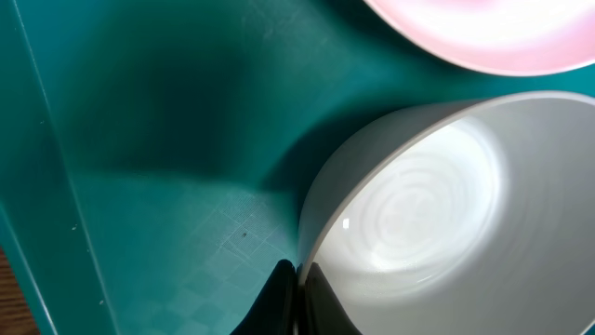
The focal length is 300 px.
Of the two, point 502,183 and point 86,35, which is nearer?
point 86,35

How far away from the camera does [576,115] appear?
86mm

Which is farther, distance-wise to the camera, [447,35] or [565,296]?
[565,296]

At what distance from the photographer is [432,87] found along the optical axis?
0.12 m

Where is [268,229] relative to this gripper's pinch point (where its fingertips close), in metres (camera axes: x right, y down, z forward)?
(-0.012, -0.008, 0.031)

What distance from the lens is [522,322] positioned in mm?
122

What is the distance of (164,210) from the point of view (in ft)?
0.38

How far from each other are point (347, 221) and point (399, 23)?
0.244 feet

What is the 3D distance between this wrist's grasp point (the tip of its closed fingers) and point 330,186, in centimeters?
3.1

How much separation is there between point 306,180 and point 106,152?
0.07m

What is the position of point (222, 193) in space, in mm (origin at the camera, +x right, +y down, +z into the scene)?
(-29, 9, 116)

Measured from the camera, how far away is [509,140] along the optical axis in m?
0.12

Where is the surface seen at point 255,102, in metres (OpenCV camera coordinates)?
(-0.015, -0.023, 0.107)

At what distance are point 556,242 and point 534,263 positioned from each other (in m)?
0.01

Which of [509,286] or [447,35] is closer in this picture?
[447,35]

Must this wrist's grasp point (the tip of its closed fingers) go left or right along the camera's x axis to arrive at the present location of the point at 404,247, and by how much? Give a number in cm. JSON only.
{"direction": "right", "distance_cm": 4.9}

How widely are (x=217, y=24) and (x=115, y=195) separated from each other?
7.0 centimetres

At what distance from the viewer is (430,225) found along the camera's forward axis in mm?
135

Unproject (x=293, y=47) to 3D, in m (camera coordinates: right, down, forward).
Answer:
(-0.002, -0.041, 0.103)

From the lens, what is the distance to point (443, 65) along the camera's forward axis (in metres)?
0.12

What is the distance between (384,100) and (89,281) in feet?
0.44

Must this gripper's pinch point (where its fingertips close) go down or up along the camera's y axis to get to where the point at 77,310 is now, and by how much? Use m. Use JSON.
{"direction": "down", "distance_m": 0.020}

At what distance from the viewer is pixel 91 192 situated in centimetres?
10.6

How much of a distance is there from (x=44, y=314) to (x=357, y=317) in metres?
0.12

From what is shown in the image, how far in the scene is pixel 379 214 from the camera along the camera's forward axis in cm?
12.7
